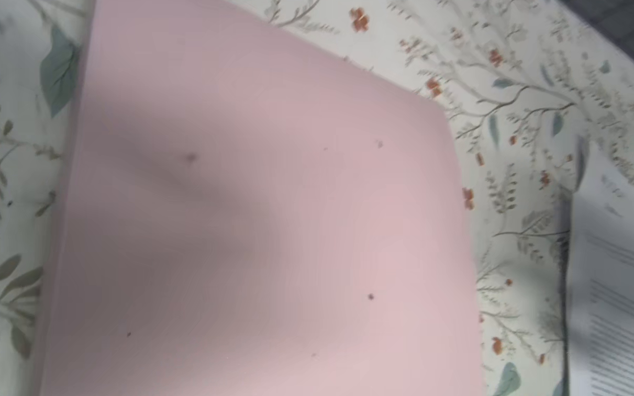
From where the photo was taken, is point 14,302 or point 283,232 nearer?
point 14,302

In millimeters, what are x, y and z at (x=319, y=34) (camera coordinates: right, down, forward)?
(-2, -97, 239)

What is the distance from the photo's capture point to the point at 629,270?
39.6cm

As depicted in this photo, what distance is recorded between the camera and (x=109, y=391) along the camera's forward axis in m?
0.112

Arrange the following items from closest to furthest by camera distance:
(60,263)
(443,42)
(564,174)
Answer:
(60,263) < (443,42) < (564,174)

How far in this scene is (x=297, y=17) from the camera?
0.761ft

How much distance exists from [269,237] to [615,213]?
38.8 centimetres

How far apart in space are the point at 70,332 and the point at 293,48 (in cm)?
17.5

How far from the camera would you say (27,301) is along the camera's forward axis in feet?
0.396

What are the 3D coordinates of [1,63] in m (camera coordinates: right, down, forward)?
(-0.135, -0.055, 0.134)

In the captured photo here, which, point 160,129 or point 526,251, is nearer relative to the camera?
point 160,129

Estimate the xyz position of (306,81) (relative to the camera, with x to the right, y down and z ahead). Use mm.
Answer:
(-8, -61, 209)

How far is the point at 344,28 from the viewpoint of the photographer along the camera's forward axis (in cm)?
25.3

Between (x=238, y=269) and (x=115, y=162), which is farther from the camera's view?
(x=238, y=269)

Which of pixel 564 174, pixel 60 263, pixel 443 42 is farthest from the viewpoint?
pixel 564 174

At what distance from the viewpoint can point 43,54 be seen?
0.473 feet

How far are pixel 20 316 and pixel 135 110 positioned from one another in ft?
0.302

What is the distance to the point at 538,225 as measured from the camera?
0.330 m

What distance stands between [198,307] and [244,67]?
116 millimetres

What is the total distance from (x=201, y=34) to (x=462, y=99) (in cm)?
21.4

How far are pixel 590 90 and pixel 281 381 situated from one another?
0.439 metres

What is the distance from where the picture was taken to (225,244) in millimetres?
153

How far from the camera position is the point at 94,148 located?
0.130 metres
